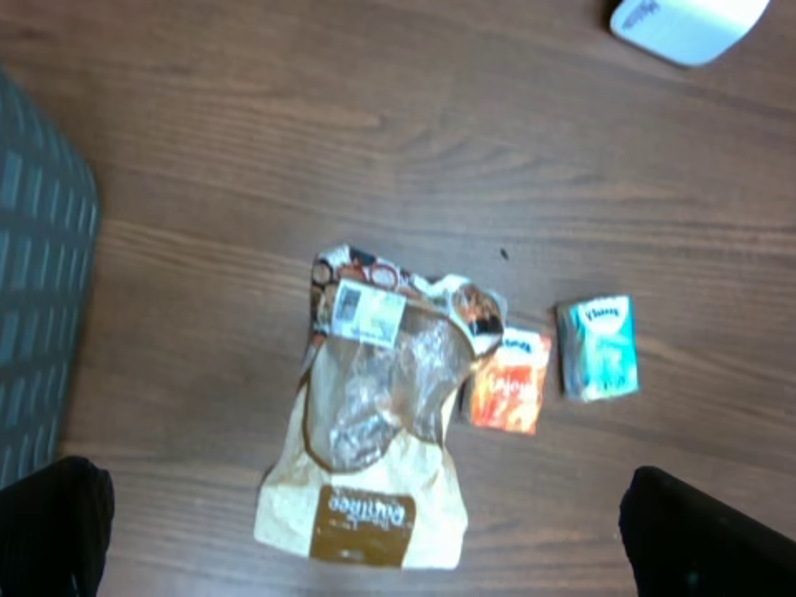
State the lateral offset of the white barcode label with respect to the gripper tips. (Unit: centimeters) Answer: For the white barcode label: 0.4 cm right.
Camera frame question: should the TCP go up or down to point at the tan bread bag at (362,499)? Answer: Direction: down.
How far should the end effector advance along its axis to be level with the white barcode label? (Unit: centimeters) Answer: Still 26.7 cm.
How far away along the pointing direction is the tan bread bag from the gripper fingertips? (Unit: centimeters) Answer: Close to 20.4 cm.
